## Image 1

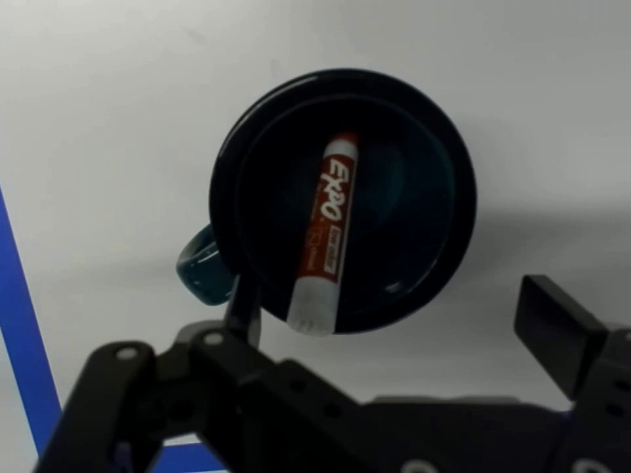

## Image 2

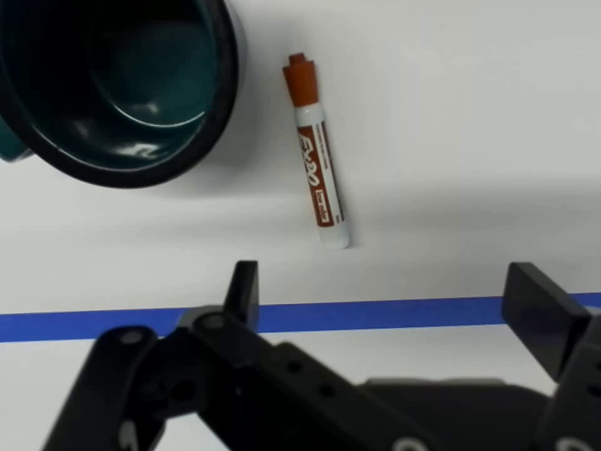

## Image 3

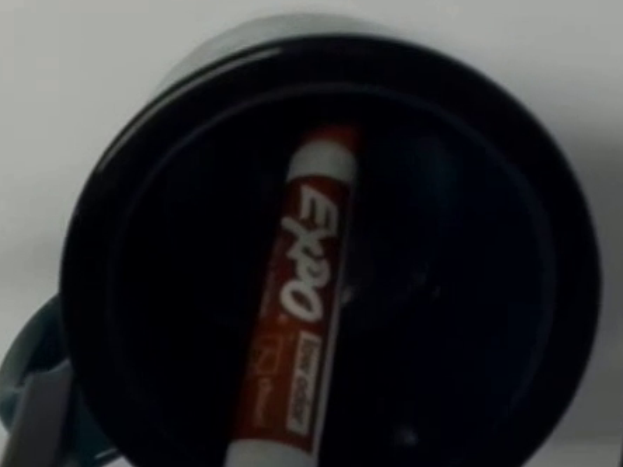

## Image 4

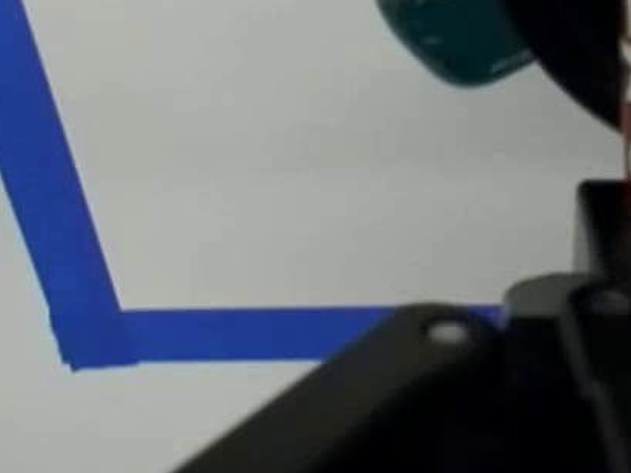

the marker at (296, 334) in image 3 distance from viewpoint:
20.8 centimeters.
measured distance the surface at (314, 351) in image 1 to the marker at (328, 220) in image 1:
13.7 centimeters.
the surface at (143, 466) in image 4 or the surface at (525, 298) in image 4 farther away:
The surface at (143, 466) in image 4.
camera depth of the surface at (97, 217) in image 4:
34.9 centimeters.
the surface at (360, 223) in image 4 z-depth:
33.4 centimeters.
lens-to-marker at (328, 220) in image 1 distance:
19.5 centimeters.
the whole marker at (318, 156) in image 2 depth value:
27.9 centimeters.
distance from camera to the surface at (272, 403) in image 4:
11.2 centimeters.
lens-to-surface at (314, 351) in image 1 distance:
30.6 centimeters.
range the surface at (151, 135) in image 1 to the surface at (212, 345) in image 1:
18.2 centimeters.
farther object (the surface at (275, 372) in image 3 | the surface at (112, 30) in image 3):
The surface at (112, 30) in image 3.
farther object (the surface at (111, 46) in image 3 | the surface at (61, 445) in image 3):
The surface at (111, 46) in image 3.
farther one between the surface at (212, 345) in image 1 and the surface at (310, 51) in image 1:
The surface at (310, 51) in image 1.
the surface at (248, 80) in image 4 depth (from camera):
30.8 centimeters.
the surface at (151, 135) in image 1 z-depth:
26.0 centimeters.
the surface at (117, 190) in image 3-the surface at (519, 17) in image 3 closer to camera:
The surface at (117, 190) in image 3.
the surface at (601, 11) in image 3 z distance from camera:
27.7 centimeters.
